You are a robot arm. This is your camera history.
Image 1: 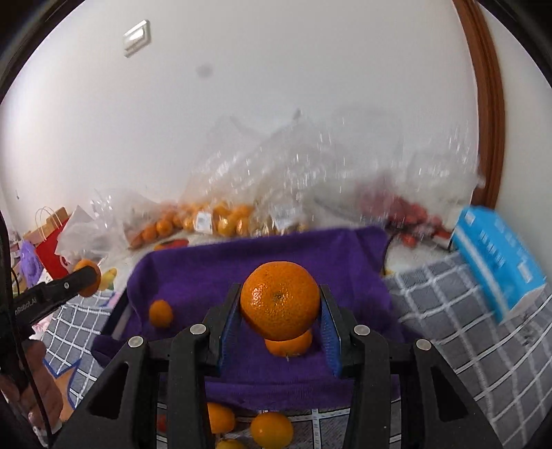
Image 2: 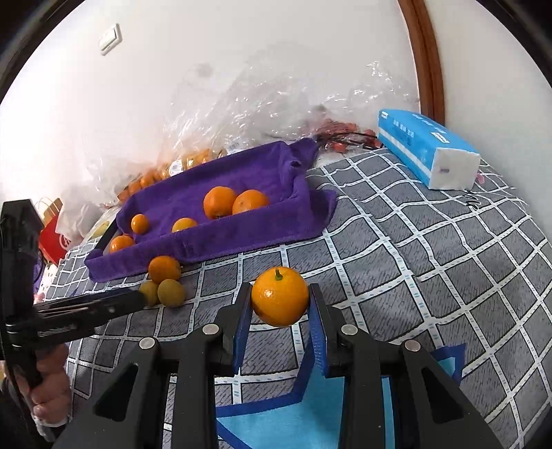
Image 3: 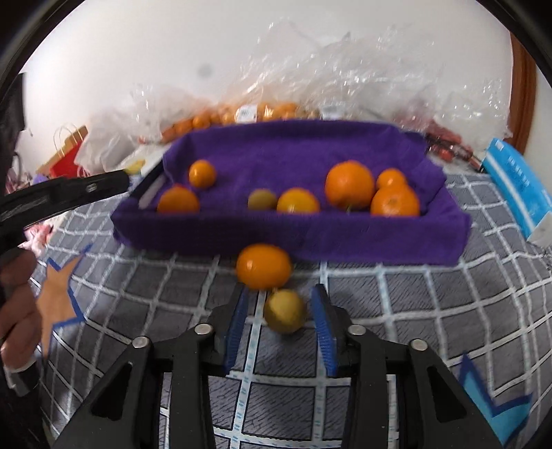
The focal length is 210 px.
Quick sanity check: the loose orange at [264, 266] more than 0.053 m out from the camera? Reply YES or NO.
YES
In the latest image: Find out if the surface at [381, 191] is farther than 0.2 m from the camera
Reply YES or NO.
NO
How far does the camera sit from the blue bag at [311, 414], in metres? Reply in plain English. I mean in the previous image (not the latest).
The scene depth at the blue bag at [311, 414] is 0.085 m.
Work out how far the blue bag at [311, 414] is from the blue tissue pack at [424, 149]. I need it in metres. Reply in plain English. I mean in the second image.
The vector from the blue bag at [311, 414] to the blue tissue pack at [424, 149] has a length of 0.261 m.
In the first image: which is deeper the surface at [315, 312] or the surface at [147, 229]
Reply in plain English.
From the camera's viewpoint, the farther of the surface at [315, 312] and the surface at [147, 229] is the surface at [147, 229].
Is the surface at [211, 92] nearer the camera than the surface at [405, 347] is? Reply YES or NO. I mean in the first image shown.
NO
